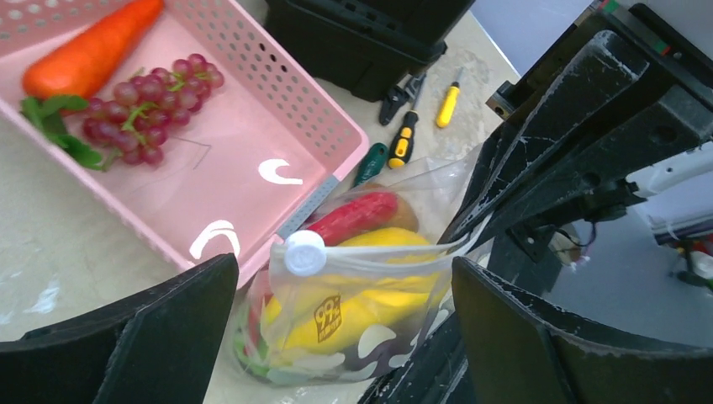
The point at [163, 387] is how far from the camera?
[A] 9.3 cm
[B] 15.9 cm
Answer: [A]
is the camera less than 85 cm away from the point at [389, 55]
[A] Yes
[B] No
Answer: [A]
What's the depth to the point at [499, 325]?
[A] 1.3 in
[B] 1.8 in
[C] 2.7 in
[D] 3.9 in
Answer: [D]
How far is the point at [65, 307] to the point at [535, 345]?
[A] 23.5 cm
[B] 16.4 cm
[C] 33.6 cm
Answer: [C]
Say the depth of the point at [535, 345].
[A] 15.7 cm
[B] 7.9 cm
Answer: [B]
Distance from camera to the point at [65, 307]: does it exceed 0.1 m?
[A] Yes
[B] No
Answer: [A]
